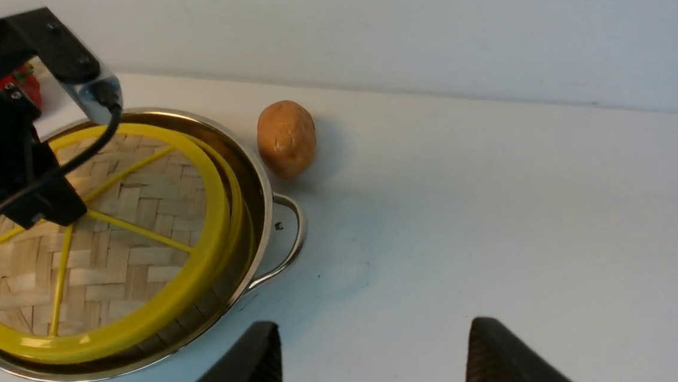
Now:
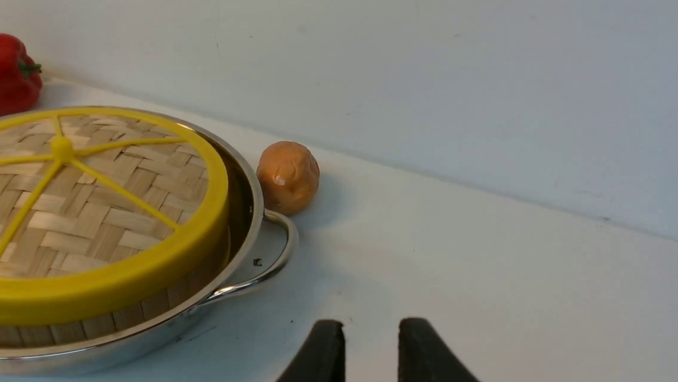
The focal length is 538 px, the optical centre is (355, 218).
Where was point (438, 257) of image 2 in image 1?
[434, 185]
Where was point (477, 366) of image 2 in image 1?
[481, 289]
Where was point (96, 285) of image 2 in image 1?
[142, 324]
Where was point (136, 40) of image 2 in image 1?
[95, 24]
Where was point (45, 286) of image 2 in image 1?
[102, 336]
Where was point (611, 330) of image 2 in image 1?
[603, 223]
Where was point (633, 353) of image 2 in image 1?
[624, 241]
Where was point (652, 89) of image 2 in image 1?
out of view
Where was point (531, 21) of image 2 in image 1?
out of view
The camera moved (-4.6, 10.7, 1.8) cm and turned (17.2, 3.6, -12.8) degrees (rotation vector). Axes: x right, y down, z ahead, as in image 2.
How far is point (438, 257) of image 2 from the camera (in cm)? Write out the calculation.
Same point in image 1: (434, 185)
Lens distortion: small
Without the rotation = (434, 185) rotated by (-17.2, -3.6, 12.8) degrees = (389, 363)
Disparity in y = 363 - 257 = 106 px
Pixels from centre = 363 - 218 = 145 px
Depth = (focal length * move down - pixels from centre * move ahead) / disparity = (538 * 10.7 - 145 * 1.8) / 106 = (5756.6 - 261) / 106 = 5495.6 / 106 = 51.8 cm
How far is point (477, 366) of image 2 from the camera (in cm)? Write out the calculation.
Same point in image 1: (481, 289)
Lens distortion: small
Without the rotation = (481, 289) rotated by (-17.2, -3.6, 12.8) degrees = (417, 488)
Disparity in y = 488 - 366 = 122 px
Pixels from centre = 488 - 218 = 270 px
Depth = (focal length * move down - pixels from centre * move ahead) / disparity = (538 * 10.7 - 270 * 1.8) / 122 = (5756.6 - 486) / 122 = 5270.6 / 122 = 43.2 cm
